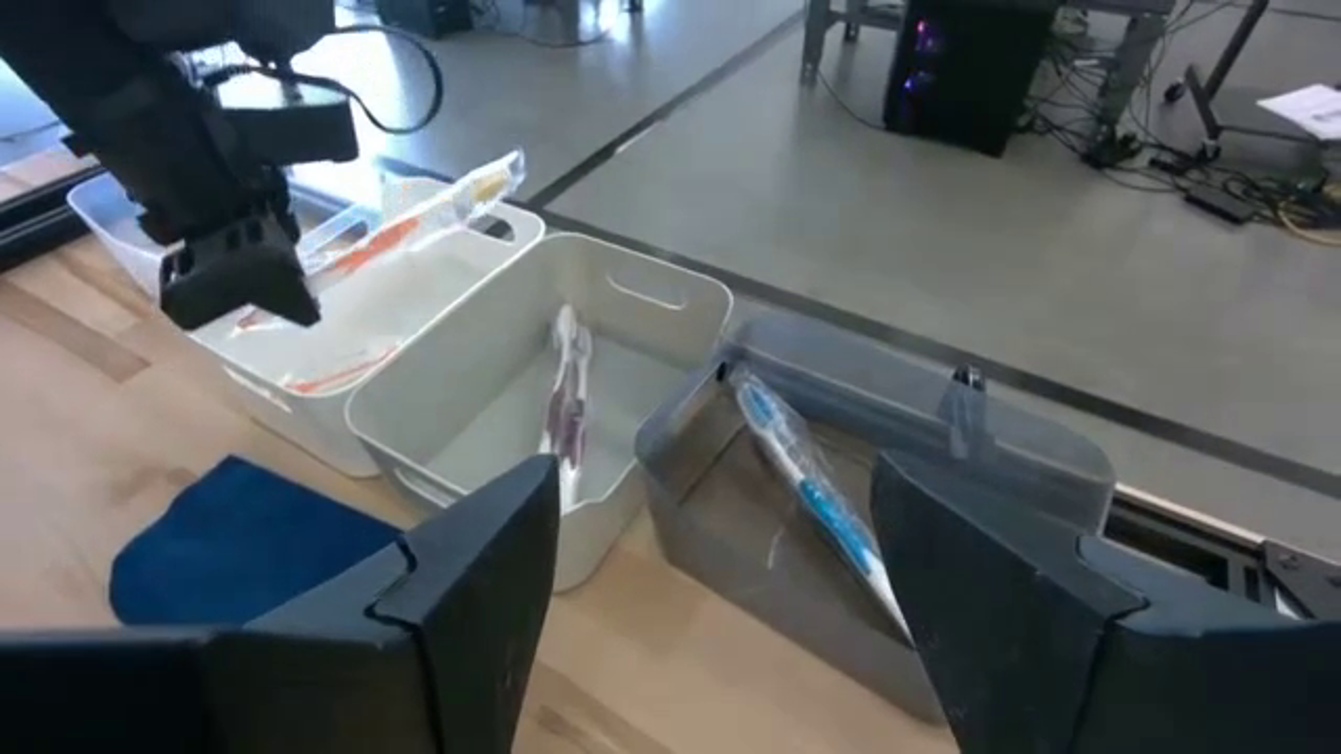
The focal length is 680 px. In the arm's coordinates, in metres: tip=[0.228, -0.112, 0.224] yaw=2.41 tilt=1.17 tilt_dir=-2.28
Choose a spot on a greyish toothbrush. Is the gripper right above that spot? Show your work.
Greyish toothbrush: at (566, 398)
Spot straight below the gripper: below the image
Gap right in the image ≈ -0.083 m
Gap up in the image ≈ 0.225 m
Image right, in the arm's axes = (cos(yaw), sin(yaw)) = (cos(2.41), sin(2.41)) = (-0.744, 0.668)
Image up, in the arm's axes = (-sin(yaw), cos(yaw)) = (-0.668, -0.744)
Move = gap right * image right + gap up * image up = -0.083 * (-0.744, 0.668) + 0.225 * (-0.668, -0.744) = (-0.089, -0.223) m
New position = tip + move = (0.228, -0.112) + (-0.089, -0.223) = (0.139, -0.335) m
Length of the move = sqrt((-0.089)^2 + (-0.223)^2) = 0.240 m
Lined up (within 0.02 m)? 0.240 >= 0.02, so no
